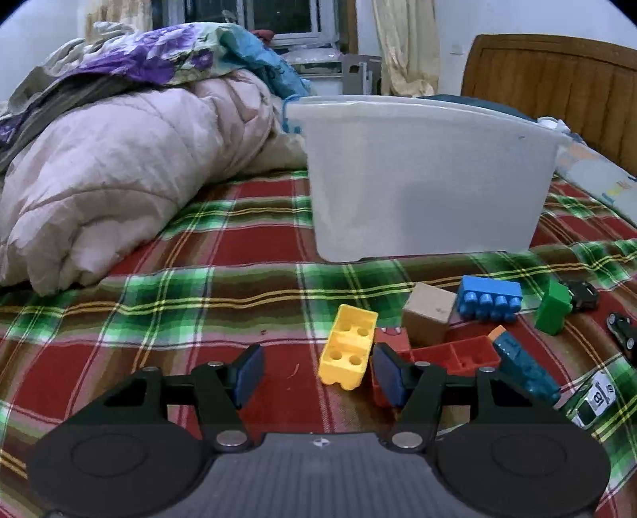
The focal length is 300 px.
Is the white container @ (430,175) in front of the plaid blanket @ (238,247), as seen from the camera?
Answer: yep
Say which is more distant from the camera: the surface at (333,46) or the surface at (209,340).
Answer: The surface at (333,46) is more distant.
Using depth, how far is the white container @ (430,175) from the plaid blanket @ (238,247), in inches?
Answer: I'd say 7.4 inches.
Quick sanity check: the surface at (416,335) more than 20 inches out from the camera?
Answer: nope
